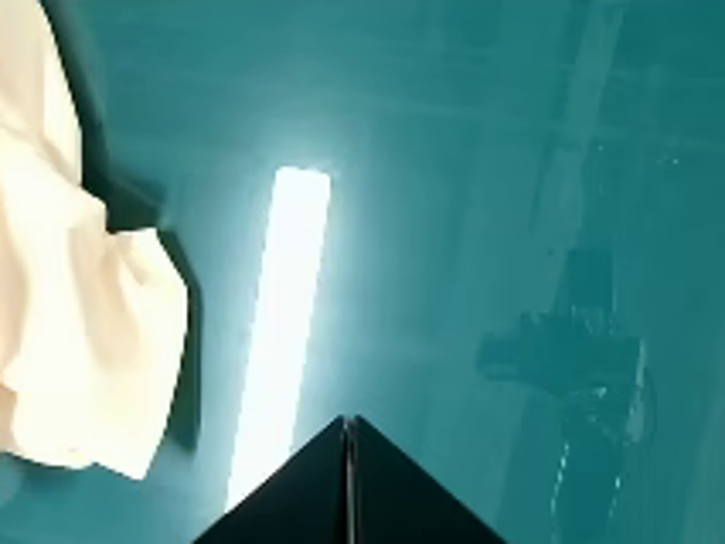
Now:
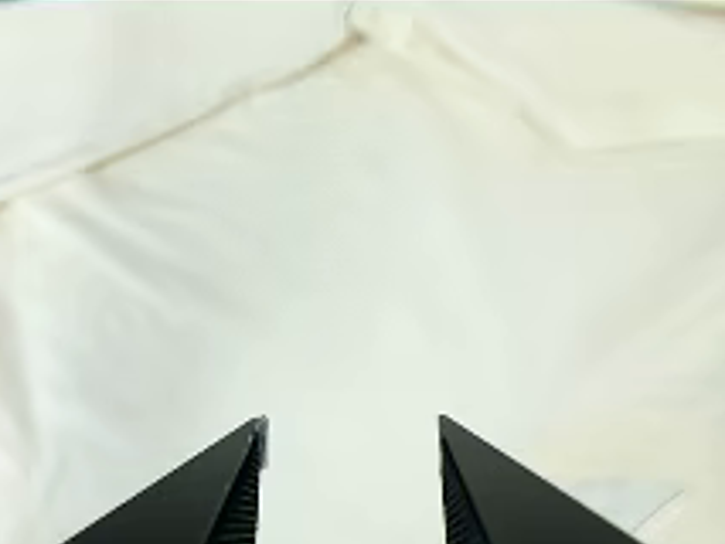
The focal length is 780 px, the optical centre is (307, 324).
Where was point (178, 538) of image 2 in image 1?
on the gripper
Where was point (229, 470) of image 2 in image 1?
on the gripper
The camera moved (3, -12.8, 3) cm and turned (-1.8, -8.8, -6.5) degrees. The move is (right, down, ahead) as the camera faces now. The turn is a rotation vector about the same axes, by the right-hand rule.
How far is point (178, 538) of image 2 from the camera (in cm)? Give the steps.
Match in image 1: it moves with the camera, so can't triangulate
Estimated depth: about 11.1 cm
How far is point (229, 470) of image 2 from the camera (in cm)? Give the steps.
Match in image 1: it moves with the camera, so can't triangulate
Estimated depth: about 13.7 cm
